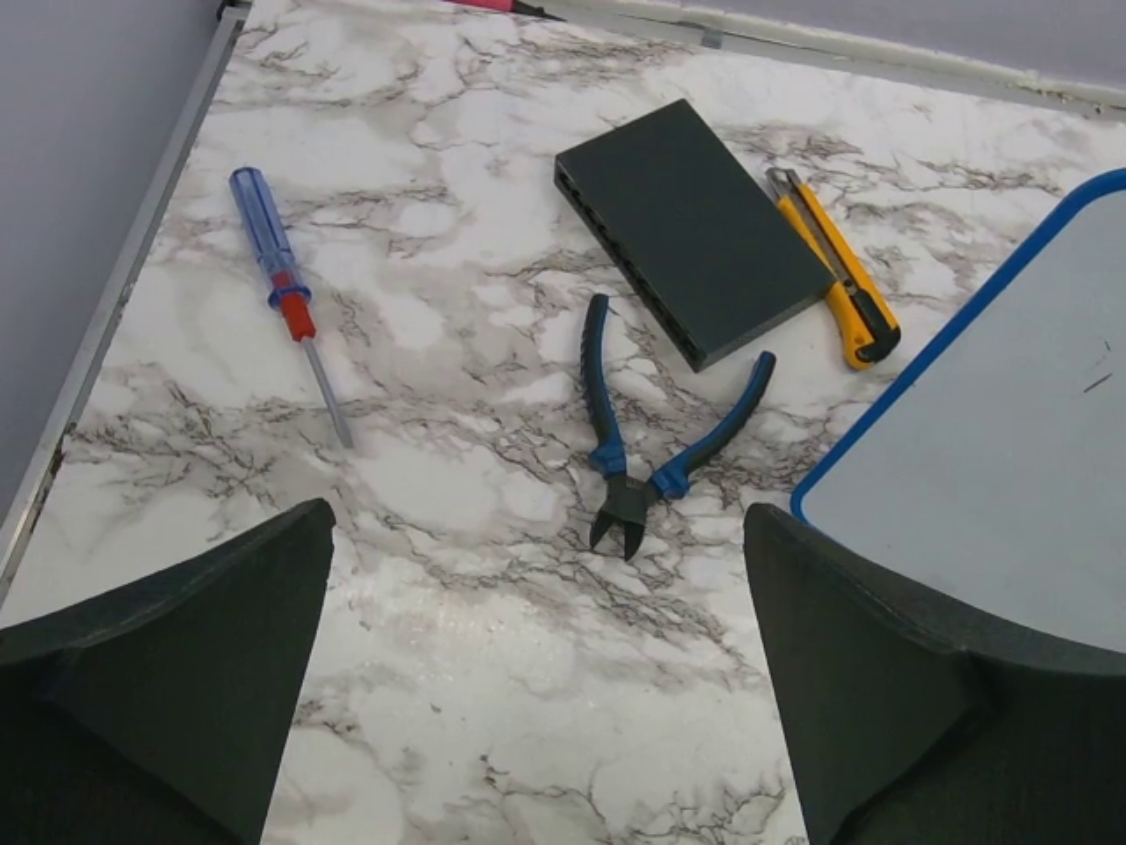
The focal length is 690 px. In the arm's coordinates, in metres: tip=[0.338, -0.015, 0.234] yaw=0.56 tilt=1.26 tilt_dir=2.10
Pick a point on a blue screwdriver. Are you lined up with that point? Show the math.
Blue screwdriver: pixel (287, 298)
Going straight down, the gripper lands at: (516, 628)
Gap right in the picture ≈ -0.132 m
Gap up in the picture ≈ 0.174 m
Picture right, in the arm's axes = (cos(yaw), sin(yaw)) = (cos(0.56), sin(0.56)) = (0.847, 0.531)
Picture up, in the arm's axes = (-sin(yaw), cos(yaw)) = (-0.531, 0.847)
Move = gap right * picture right + gap up * picture up = -0.132 * (0.847, 0.531) + 0.174 * (-0.531, 0.847) = (-0.204, 0.077) m
Target = tip + move = (0.338, -0.015) + (-0.204, 0.077) = (0.134, 0.062) m
Distance to move = sqrt((-0.204)^2 + 0.077^2) = 0.218 m
Lined up (within 0.02 m)? 0.218 >= 0.02, so no
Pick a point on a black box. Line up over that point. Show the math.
Black box: pixel (687, 224)
Going straight down, the gripper lands at: (516, 628)
Gap right in the picture ≈ 0.096 m
Gap up in the picture ≈ 0.231 m
Picture right, in the arm's axes = (cos(yaw), sin(yaw)) = (cos(0.56), sin(0.56)) = (0.847, 0.531)
Picture up, in the arm's axes = (-sin(yaw), cos(yaw)) = (-0.531, 0.847)
Move = gap right * picture right + gap up * picture up = 0.096 * (0.847, 0.531) + 0.231 * (-0.531, 0.847) = (-0.041, 0.247) m
Target = tip + move = (0.338, -0.015) + (-0.041, 0.247) = (0.297, 0.232) m
Distance to move = sqrt((-0.041)^2 + 0.247^2) = 0.250 m
Already lined up (within 0.02 m)? 0.250 >= 0.02, so no
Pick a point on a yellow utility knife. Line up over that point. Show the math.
Yellow utility knife: pixel (870, 330)
Going straight down, the gripper lands at: (516, 628)
Gap right in the picture ≈ 0.205 m
Gap up in the picture ≈ 0.169 m
Picture right, in the arm's axes = (cos(yaw), sin(yaw)) = (cos(0.56), sin(0.56)) = (0.847, 0.531)
Picture up, in the arm's axes = (-sin(yaw), cos(yaw)) = (-0.531, 0.847)
Move = gap right * picture right + gap up * picture up = 0.205 * (0.847, 0.531) + 0.169 * (-0.531, 0.847) = (0.084, 0.252) m
Target = tip + move = (0.338, -0.015) + (0.084, 0.252) = (0.422, 0.237) m
Distance to move = sqrt(0.084^2 + 0.252^2) = 0.266 m
Already lined up (within 0.02 m)? 0.266 >= 0.02, so no
